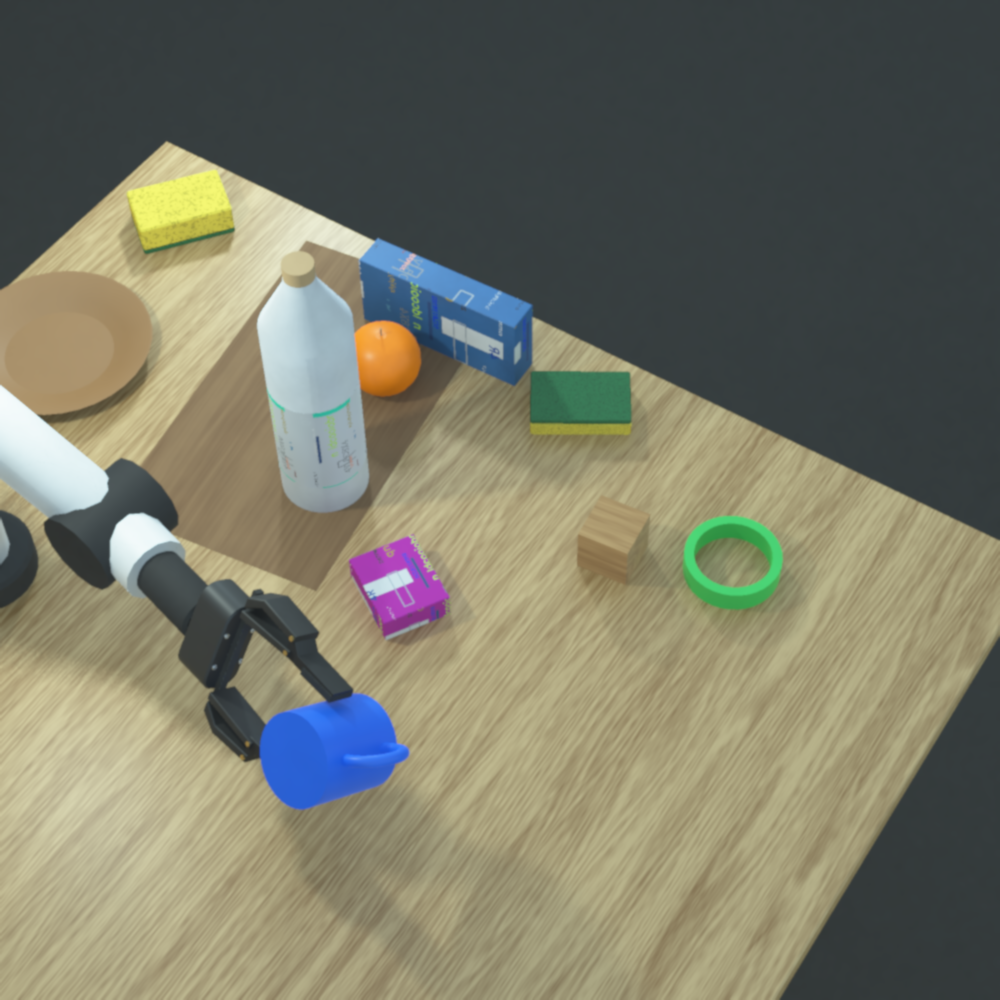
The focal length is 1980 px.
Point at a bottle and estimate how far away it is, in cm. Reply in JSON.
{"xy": [313, 389], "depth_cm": 183.4}
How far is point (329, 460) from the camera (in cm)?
192.1
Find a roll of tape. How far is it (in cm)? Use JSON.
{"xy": [735, 531], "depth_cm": 195.1}
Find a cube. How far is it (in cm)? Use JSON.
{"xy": [613, 539], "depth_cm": 189.7}
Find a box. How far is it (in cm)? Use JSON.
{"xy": [399, 586], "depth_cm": 189.4}
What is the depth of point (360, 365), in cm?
202.8
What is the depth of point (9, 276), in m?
3.164
